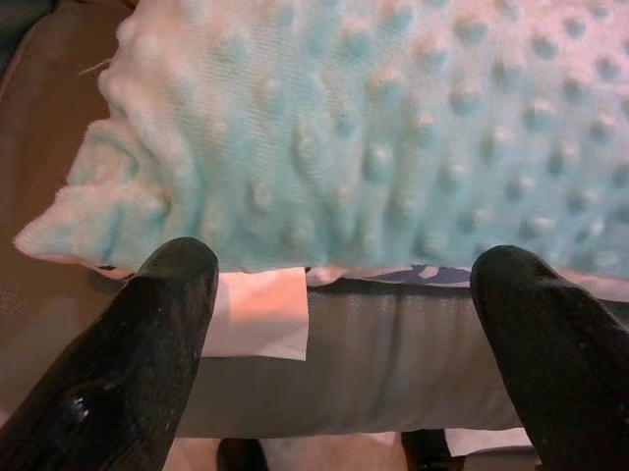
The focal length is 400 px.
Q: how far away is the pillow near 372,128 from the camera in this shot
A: around 12.4 cm
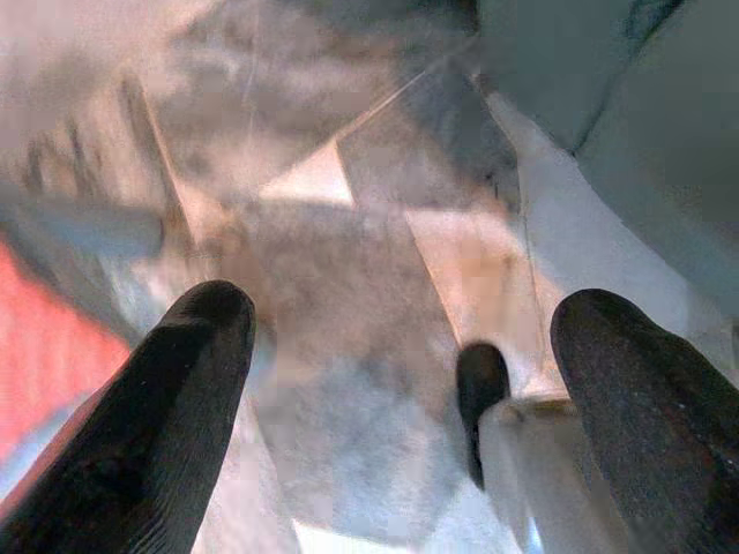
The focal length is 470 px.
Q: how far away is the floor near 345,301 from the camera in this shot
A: around 67.1 cm
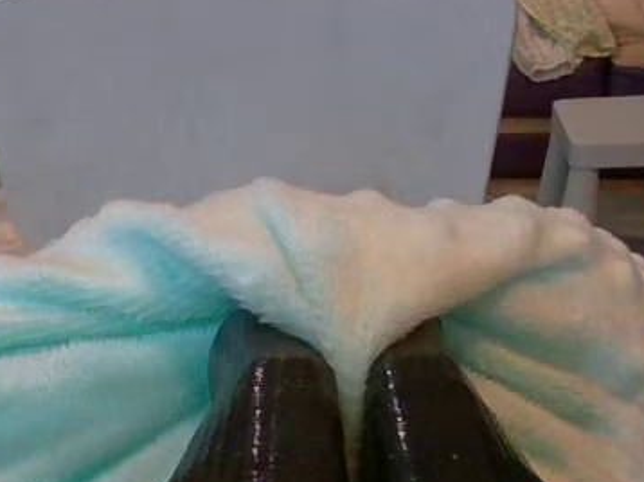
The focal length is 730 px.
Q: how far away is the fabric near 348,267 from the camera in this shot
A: around 9.3 cm
